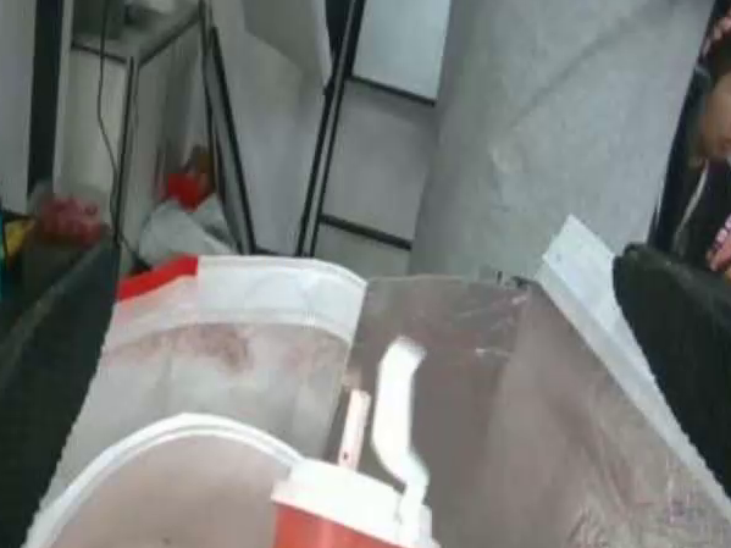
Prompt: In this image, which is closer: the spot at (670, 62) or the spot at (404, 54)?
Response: The spot at (670, 62)

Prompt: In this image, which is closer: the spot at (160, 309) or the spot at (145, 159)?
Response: The spot at (160, 309)

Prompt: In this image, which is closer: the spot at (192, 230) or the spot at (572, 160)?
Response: The spot at (572, 160)

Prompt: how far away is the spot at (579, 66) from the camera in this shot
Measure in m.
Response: 0.693 meters

